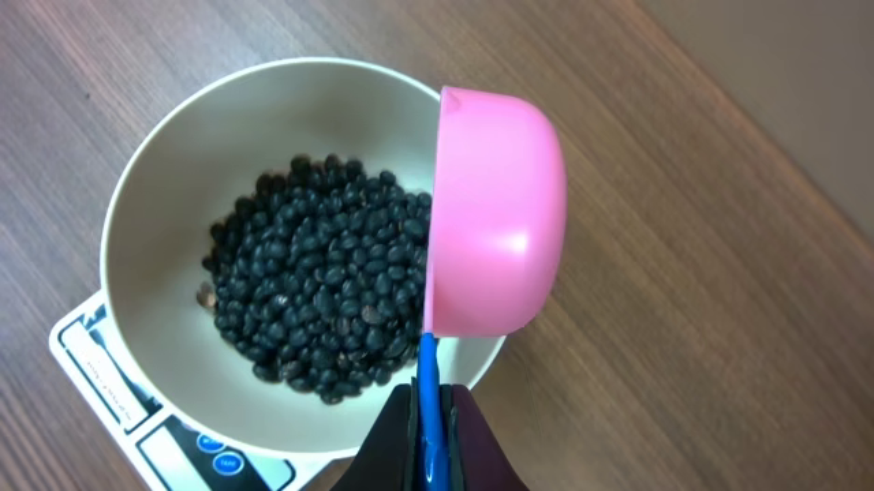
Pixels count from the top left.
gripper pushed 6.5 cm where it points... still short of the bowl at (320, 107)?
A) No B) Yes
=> B) Yes
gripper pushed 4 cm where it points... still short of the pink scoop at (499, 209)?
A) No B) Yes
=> A) No
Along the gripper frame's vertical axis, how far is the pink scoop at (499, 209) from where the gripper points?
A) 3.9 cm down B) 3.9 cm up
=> B) 3.9 cm up
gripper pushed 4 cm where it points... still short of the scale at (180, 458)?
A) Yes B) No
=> A) Yes
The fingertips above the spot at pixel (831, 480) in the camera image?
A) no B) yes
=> B) yes
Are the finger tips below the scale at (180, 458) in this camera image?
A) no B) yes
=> A) no
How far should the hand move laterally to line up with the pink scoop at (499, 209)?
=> 1.4 cm to the right
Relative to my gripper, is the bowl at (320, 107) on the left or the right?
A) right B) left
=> B) left
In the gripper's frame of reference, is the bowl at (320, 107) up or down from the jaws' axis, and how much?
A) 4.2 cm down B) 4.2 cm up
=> B) 4.2 cm up
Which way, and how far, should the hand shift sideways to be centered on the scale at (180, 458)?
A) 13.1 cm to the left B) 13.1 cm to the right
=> A) 13.1 cm to the left
